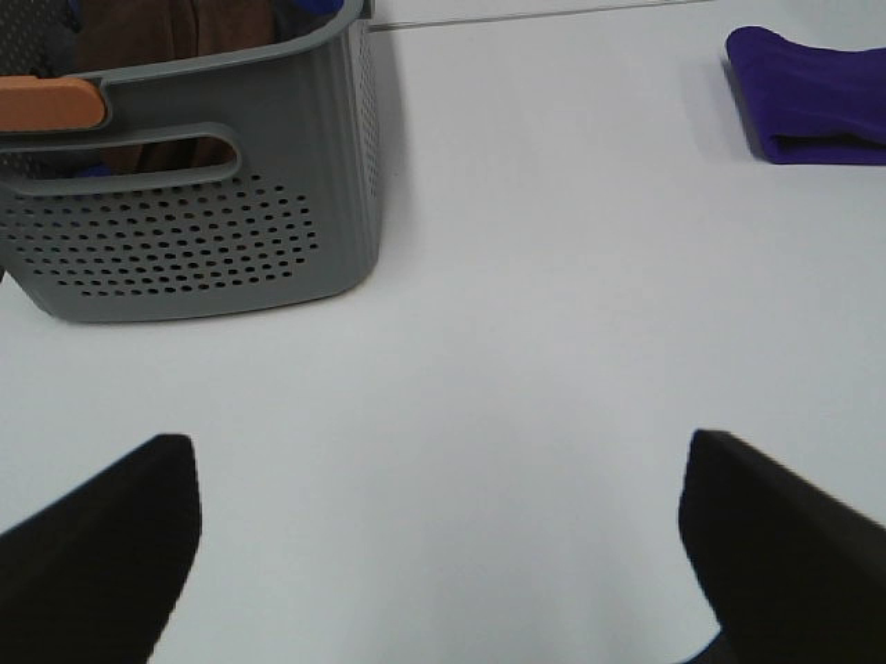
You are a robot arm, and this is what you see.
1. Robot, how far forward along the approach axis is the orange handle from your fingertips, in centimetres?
~20.8 centimetres
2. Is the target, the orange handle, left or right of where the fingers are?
Left
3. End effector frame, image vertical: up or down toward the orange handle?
Up
